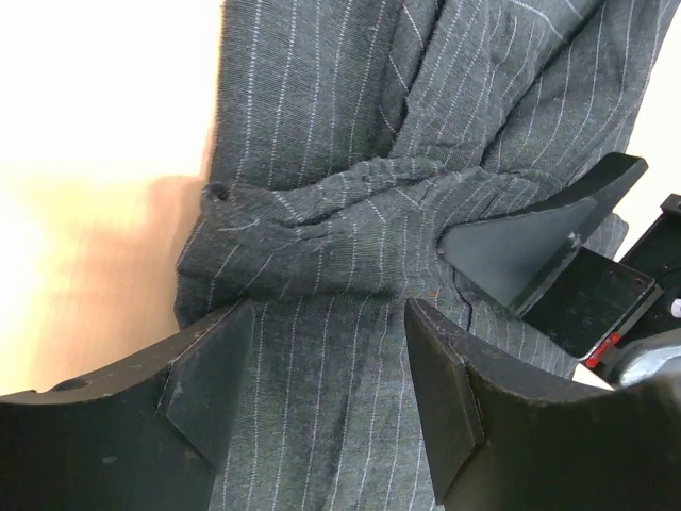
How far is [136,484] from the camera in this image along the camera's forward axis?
0.072 meters

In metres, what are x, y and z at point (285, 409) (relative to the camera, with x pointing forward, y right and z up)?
(0.172, -0.024, -0.061)

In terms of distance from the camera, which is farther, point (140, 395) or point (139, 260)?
point (139, 260)

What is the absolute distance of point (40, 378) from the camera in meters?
0.122

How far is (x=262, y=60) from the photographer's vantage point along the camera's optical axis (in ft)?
0.418

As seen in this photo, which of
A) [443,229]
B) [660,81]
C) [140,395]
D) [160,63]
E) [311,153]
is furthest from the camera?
[660,81]

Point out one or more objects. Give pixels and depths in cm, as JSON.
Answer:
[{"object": "table", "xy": [97, 96], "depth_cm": 11.3}]

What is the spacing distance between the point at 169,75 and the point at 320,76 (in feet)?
0.162

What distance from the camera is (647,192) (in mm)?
326

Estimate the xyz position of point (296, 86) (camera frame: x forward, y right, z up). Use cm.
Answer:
(13.8, -1.6, 5.8)

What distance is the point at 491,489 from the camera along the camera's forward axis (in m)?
0.073

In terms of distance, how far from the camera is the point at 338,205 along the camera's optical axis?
0.156 m

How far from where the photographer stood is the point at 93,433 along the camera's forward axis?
0.192 feet

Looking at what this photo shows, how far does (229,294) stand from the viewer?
149 millimetres

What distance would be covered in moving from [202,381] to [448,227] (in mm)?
131

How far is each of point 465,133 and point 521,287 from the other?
3.59 inches

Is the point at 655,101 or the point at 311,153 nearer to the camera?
the point at 311,153

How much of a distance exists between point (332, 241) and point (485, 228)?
8.0 centimetres
